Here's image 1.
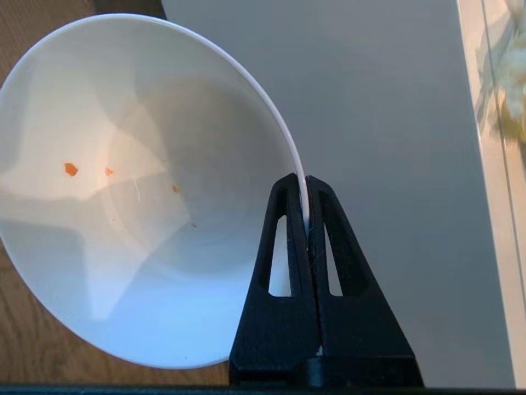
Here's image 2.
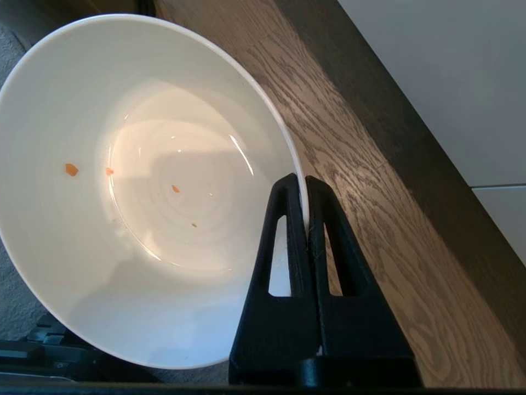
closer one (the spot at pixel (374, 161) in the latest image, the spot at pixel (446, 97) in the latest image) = the spot at pixel (446, 97) in the latest image
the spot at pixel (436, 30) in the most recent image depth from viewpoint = 371 millimeters
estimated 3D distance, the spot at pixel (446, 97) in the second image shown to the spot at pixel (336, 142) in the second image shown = 222 millimeters
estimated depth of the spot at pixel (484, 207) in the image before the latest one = 162 millimeters
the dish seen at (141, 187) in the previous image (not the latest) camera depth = 176 millimeters
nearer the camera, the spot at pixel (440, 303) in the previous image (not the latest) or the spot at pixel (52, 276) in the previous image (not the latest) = the spot at pixel (52, 276) in the previous image (not the latest)
